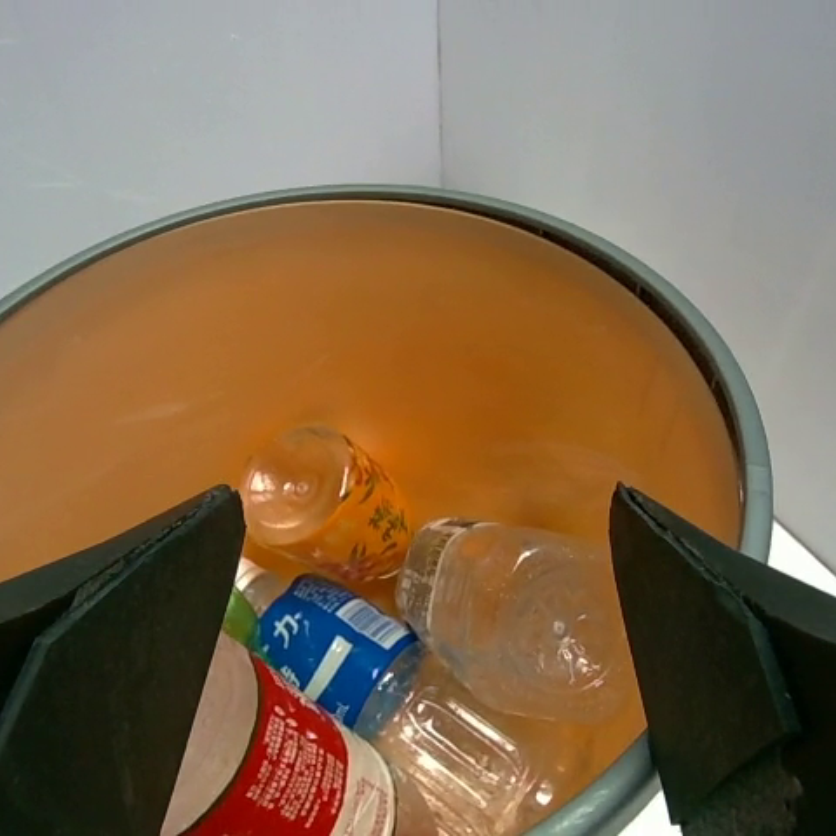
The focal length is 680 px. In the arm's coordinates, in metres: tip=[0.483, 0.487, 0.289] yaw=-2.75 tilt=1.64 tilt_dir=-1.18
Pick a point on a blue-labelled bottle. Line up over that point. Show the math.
Blue-labelled bottle: pixel (490, 770)
Spot straight below the gripper: (438, 782)
Gap right in the picture: about 0.023 m
Gap up in the picture: about 0.004 m
Picture right, in the arm's axes = (cos(yaw), sin(yaw)) = (cos(-2.75), sin(-2.75)) = (-0.924, -0.382)
Picture up, in the arm's axes = (-sin(yaw), cos(yaw)) = (0.382, -0.924)
Move = gap right * picture right + gap up * picture up = 0.023 * (-0.924, -0.382) + 0.004 * (0.382, -0.924) = (-0.020, -0.012) m
Goal = tip + move = (0.483, 0.487) + (-0.020, -0.012) = (0.463, 0.475) m
Distance to move = sqrt((-0.020)^2 + (-0.012)^2) = 0.023 m
Lined up before the move (within 0.02 m)? 0.023 >= 0.02, so no
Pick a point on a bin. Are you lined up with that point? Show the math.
Bin: pixel (519, 370)
Spot straight below the gripper: (438, 782)
Gap right in the picture: about 0.033 m
Gap up in the picture: about 0.117 m
Picture right, in the arm's axes = (cos(yaw), sin(yaw)) = (cos(-2.75), sin(-2.75)) = (-0.924, -0.382)
Picture up, in the arm's axes = (-sin(yaw), cos(yaw)) = (0.382, -0.924)
Move = gap right * picture right + gap up * picture up = 0.033 * (-0.924, -0.382) + 0.117 * (0.382, -0.924) = (0.014, -0.121) m
Goal = tip + move = (0.483, 0.487) + (0.014, -0.121) = (0.497, 0.366) m
Distance to move = sqrt(0.014^2 + (-0.121)^2) = 0.122 m
Lined up (within 0.02 m)? 0.122 >= 0.02, so no
